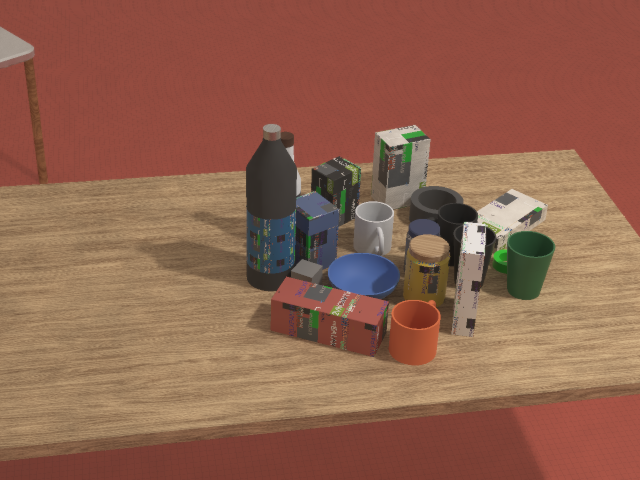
Operator: Taking 0.9 m as the threshold, is the bottle @ <270, 212> beyond it from the camera?
Robot: Yes.
Operator: Where along the depth axis is the spot at pixel <358, 84>, counting from the camera in metres? Digits only.
Robot: 4.20
Operator: What's farther from the viewpoint: the jar @ <427, 269> or the spot at pixel <226, 198>?
Robot: spot at pixel <226, 198>
